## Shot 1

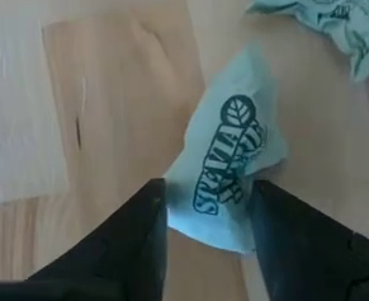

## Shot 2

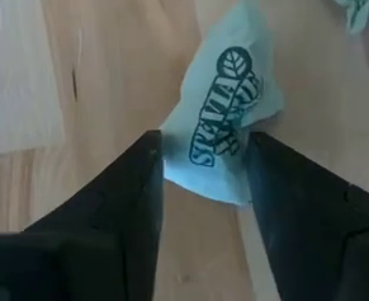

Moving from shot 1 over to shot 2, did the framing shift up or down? down
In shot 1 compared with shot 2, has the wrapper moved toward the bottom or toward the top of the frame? toward the bottom
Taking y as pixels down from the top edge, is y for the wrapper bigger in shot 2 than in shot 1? no
